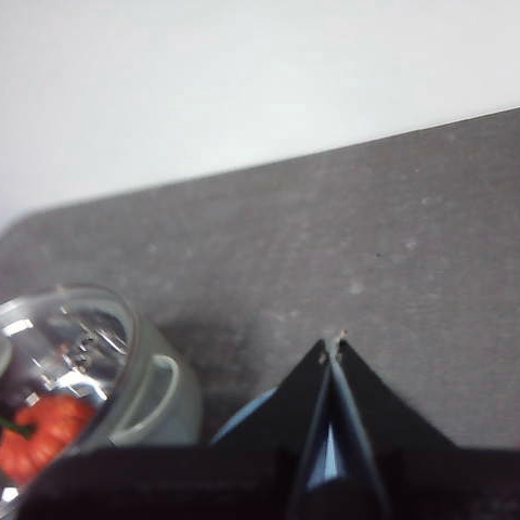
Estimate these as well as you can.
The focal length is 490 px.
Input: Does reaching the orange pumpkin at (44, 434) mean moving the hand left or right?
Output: left
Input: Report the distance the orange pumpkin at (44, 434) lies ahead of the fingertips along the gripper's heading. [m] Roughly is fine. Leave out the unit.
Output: 0.19
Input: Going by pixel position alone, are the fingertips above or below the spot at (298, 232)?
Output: below
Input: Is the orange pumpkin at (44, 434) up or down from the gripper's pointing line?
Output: down
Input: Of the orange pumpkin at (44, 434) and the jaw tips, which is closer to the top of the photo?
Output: the jaw tips
